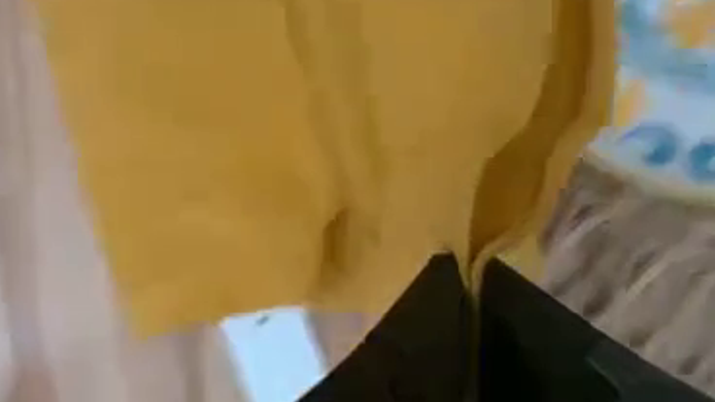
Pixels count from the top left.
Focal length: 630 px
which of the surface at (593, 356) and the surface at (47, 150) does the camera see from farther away surface at (47, 150)
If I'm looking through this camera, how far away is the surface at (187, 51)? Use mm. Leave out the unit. 241
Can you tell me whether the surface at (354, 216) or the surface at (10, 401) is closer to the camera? surface at (354, 216)
